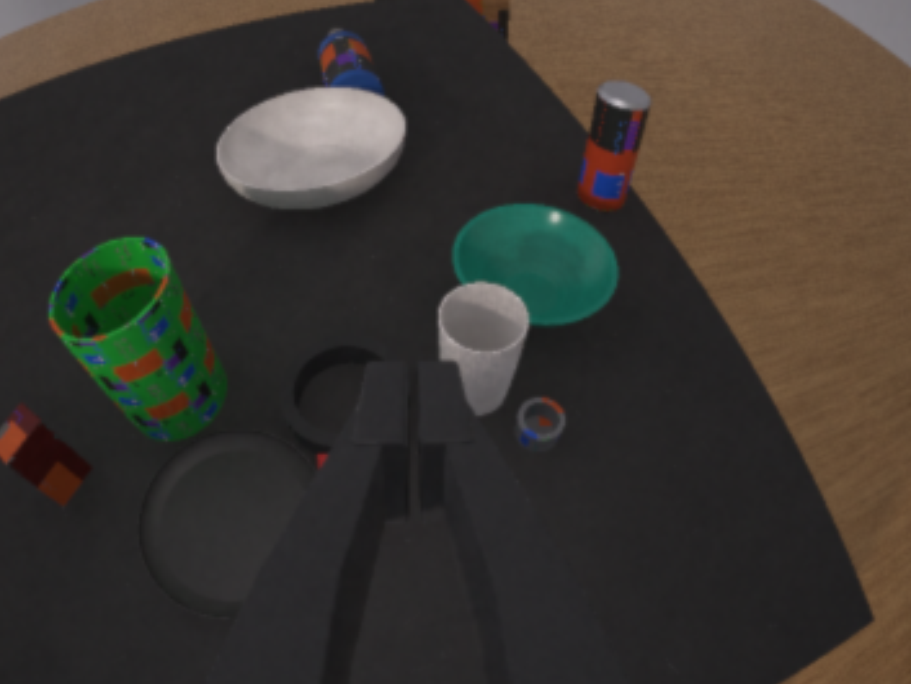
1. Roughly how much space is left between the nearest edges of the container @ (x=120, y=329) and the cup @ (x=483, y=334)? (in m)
0.17 m
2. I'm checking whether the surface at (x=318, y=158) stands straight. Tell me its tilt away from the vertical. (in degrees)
89°
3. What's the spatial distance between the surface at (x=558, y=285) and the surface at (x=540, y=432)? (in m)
0.15 m
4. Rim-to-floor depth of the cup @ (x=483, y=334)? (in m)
0.08 m
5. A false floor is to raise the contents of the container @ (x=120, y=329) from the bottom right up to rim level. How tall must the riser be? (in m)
0.13 m
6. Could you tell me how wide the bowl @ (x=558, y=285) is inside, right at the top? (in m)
0.13 m
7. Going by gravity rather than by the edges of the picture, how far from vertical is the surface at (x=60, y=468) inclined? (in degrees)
0°
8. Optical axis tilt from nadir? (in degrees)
36°
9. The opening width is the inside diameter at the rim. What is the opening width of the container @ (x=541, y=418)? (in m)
0.03 m
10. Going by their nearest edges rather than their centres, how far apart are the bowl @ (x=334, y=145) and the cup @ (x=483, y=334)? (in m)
0.19 m
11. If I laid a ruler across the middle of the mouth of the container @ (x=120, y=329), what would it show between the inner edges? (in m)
0.09 m
